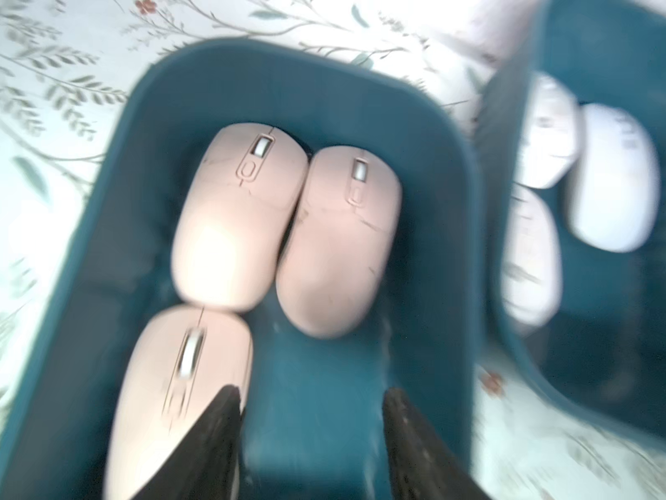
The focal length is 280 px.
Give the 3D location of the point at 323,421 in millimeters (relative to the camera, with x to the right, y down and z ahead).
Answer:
(-7, 97, 172)

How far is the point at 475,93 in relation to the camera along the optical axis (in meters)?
0.250

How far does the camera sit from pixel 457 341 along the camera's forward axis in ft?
0.450

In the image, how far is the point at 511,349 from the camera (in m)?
0.131

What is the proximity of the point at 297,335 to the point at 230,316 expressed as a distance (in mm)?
47

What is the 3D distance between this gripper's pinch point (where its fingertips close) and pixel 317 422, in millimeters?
90

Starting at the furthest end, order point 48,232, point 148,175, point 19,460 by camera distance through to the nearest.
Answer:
point 48,232
point 148,175
point 19,460

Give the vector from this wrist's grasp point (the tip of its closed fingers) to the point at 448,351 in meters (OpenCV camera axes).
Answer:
(0.062, -0.003, 0.045)

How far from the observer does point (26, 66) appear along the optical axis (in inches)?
6.82

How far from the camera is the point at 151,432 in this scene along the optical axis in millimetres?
120

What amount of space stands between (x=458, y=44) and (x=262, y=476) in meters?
0.351

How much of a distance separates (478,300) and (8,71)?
1.047 feet

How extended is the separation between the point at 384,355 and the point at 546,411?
0.383ft

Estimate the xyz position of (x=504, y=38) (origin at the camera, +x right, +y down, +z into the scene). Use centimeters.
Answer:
(16.2, -18.9, 27.8)

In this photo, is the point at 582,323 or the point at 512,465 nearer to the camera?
the point at 512,465

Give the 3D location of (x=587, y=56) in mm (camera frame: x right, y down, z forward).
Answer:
(204, -146, 241)

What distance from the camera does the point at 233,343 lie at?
0.147m

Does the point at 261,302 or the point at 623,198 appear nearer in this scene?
the point at 261,302

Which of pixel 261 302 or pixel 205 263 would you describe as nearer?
pixel 205 263

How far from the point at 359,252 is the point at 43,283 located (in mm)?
188

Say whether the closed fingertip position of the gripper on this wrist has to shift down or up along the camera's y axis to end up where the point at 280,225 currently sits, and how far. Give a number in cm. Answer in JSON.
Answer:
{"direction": "up", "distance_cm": 6.4}

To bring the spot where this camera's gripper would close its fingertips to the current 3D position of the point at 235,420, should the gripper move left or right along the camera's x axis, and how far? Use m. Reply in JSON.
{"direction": "left", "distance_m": 0.022}

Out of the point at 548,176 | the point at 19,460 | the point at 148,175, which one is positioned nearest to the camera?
the point at 19,460

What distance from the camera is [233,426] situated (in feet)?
0.261

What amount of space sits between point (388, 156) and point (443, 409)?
0.141m

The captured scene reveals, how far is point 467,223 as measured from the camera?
145 mm

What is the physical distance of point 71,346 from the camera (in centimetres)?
10.3
